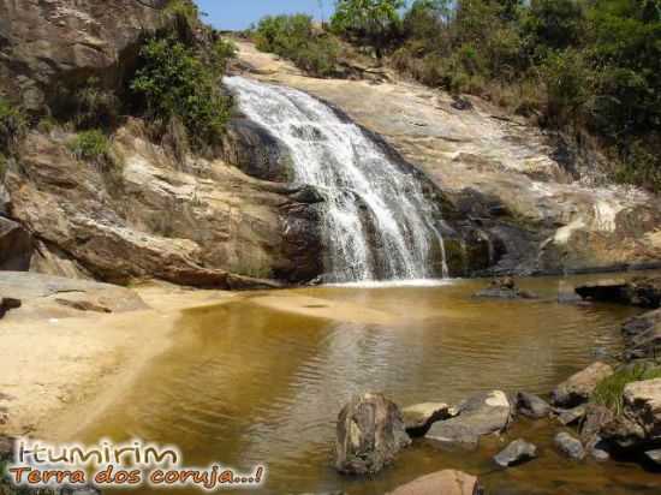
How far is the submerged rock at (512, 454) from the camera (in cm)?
676.6
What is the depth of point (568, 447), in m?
6.969
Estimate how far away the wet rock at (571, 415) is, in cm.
775.4
